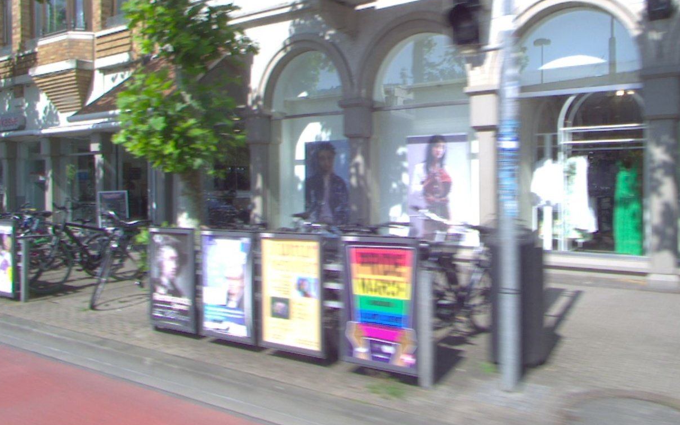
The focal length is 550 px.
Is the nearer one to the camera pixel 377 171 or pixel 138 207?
pixel 377 171

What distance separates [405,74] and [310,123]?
2.73 m

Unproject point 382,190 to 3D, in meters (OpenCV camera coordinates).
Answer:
(0.84, -0.41, 10.65)

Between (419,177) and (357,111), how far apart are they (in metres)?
1.57

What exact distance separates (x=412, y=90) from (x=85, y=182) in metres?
11.3

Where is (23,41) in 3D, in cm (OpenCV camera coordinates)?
(-913, -483, 1719)

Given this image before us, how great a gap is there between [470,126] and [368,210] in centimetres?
230

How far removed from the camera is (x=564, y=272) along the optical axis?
775 centimetres

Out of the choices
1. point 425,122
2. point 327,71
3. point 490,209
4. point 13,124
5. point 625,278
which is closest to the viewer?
point 625,278

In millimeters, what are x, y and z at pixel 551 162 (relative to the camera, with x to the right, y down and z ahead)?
(3695, -838, 9250)

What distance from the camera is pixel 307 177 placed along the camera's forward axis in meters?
11.5

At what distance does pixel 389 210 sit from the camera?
10.6 metres

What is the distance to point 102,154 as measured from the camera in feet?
48.5

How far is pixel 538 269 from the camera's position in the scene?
13.1 ft

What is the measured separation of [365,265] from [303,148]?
8.00 meters

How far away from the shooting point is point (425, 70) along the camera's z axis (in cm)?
940

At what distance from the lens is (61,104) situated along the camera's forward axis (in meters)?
15.7

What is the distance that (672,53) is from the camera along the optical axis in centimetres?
645

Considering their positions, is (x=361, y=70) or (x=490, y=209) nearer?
(x=490, y=209)

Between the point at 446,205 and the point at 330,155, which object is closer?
the point at 446,205

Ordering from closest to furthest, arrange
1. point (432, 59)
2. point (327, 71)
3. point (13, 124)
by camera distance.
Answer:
1. point (432, 59)
2. point (327, 71)
3. point (13, 124)

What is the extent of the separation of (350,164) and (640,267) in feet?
16.4

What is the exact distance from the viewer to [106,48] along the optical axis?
14363 millimetres
